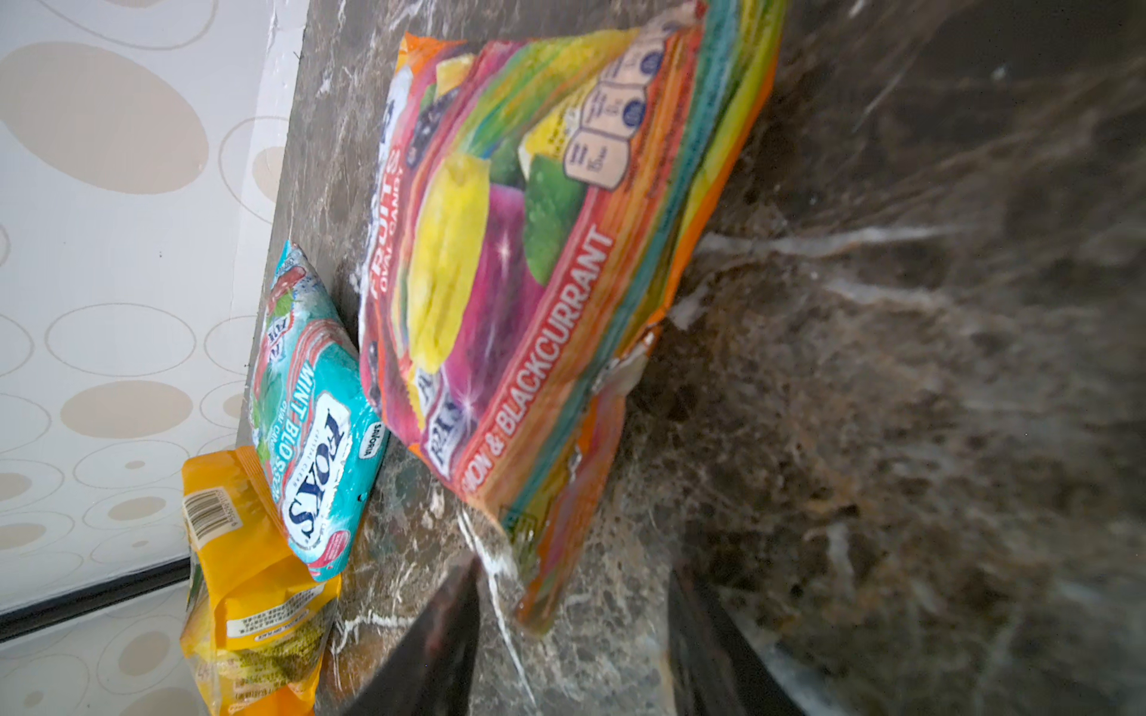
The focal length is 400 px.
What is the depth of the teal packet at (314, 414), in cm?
23.0
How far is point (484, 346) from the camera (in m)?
0.087
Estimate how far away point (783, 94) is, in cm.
8.2
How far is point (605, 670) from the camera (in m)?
0.121
